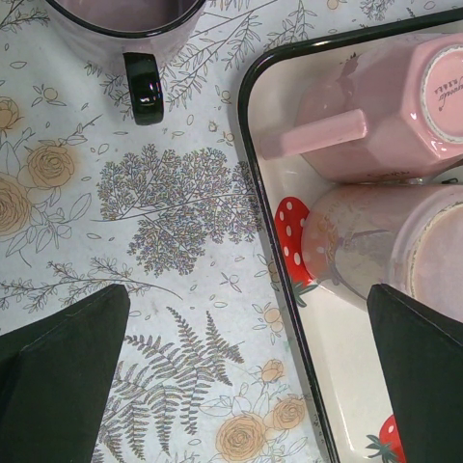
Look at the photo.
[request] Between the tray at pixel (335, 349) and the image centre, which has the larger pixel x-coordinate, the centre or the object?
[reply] The object.
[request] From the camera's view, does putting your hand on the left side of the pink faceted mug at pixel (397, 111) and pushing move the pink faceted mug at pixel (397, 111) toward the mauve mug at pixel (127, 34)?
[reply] No.
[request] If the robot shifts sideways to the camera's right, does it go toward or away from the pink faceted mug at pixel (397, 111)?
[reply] Toward.
